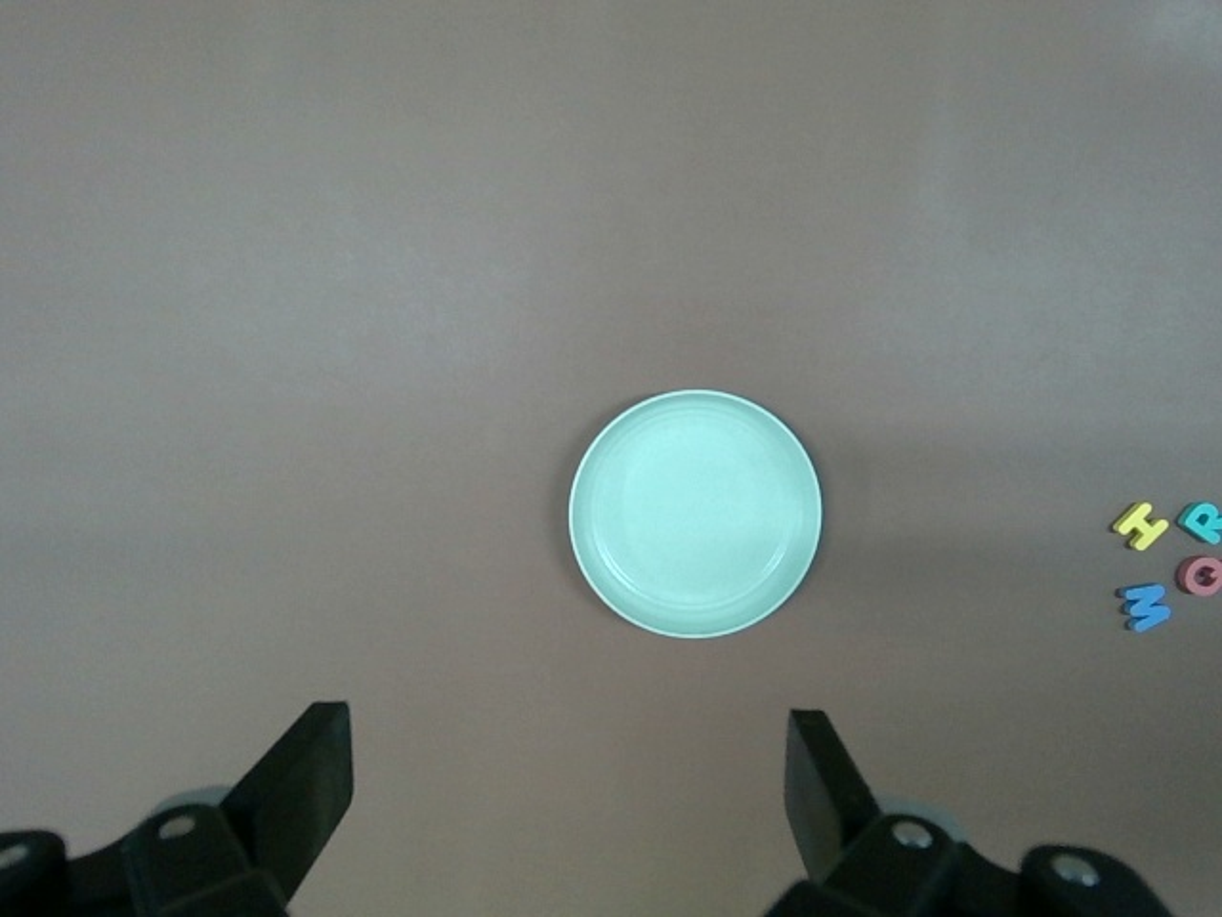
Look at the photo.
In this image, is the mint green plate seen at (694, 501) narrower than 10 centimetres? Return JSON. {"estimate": false}
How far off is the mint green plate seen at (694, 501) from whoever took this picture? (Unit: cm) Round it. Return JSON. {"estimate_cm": 60}
